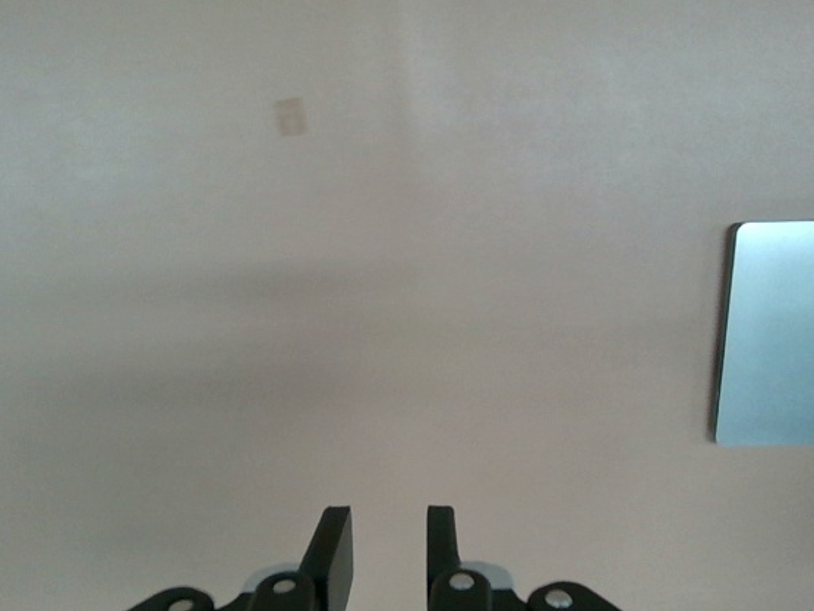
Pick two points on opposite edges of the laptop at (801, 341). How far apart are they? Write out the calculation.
True size ≈ 21.1 cm
Endpoints: (801, 220), (801, 443)
Size in the image = 443 - 220 = 223 px
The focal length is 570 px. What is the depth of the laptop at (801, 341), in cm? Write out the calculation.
Depth = focal length × true size / size in the image = 570 × 21.1 / 223 = 53.9 cm
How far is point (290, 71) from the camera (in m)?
0.470
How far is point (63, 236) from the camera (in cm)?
50.7
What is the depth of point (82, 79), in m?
0.475
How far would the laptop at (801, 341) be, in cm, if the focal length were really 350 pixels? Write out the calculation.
Depth = focal length × true size / size in the image = 350 × 21.1 / 223 = 33.1 cm
